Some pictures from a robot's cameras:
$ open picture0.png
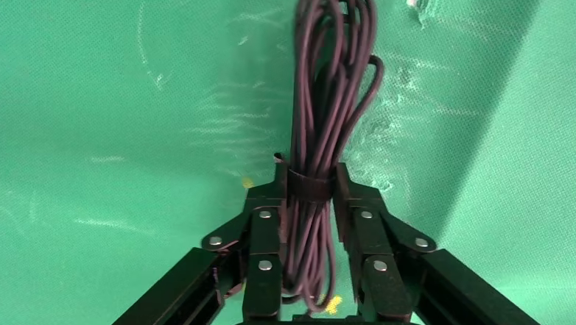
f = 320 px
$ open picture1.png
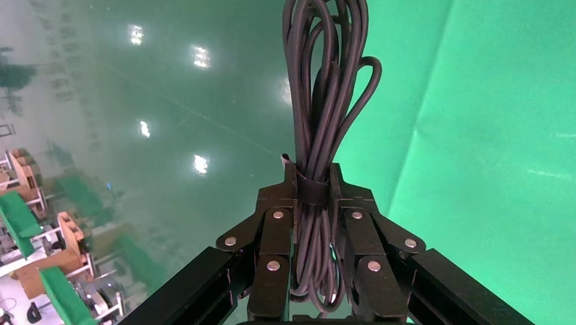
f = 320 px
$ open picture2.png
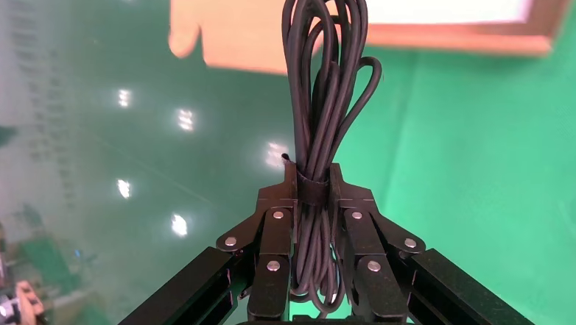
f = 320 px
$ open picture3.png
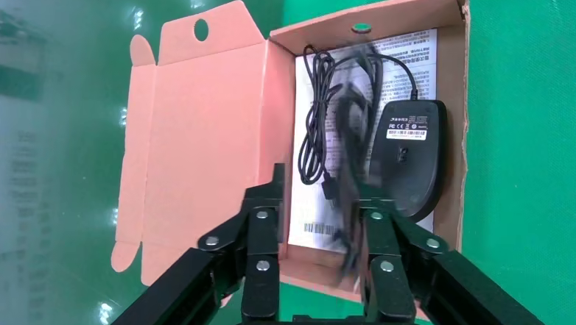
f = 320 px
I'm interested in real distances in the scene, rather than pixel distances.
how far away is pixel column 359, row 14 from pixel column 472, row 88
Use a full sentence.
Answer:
Between pixel column 472, row 88 and pixel column 359, row 14, the distance is 103 millimeters.
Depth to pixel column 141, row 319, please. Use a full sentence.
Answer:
In camera coordinates, pixel column 141, row 319 has a depth of 78 millimeters.
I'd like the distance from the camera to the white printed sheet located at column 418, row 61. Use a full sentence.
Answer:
The white printed sheet located at column 418, row 61 lies at roughly 258 millimeters from the camera.
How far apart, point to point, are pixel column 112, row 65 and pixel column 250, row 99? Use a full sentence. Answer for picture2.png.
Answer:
The actual distance between pixel column 112, row 65 and pixel column 250, row 99 is close to 345 millimeters.
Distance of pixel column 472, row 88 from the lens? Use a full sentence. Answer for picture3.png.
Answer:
The camera depth at pixel column 472, row 88 is 240 millimeters.
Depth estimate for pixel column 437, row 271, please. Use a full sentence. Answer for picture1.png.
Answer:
From where the picture was taken, pixel column 437, row 271 is about 93 millimeters away.
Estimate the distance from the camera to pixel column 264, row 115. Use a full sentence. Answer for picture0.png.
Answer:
Pixel column 264, row 115 is at a depth of 169 millimeters.
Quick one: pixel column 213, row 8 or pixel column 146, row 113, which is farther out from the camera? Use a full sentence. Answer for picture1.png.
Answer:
Of pixel column 146, row 113 and pixel column 213, row 8, the more remote from the camera is pixel column 146, row 113.
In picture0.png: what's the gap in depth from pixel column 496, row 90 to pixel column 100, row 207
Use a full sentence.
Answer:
Pixel column 100, row 207 sits deeper in the scene than pixel column 496, row 90, by 28 millimeters.
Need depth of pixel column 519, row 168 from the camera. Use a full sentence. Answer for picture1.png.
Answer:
Pixel column 519, row 168 sits 321 millimeters from the camera.
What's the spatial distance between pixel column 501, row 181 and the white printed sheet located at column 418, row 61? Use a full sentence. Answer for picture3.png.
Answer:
The Euclidean distance from pixel column 501, row 181 to the white printed sheet located at column 418, row 61 measures 113 millimeters.
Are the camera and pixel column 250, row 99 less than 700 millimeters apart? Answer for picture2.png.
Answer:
yes
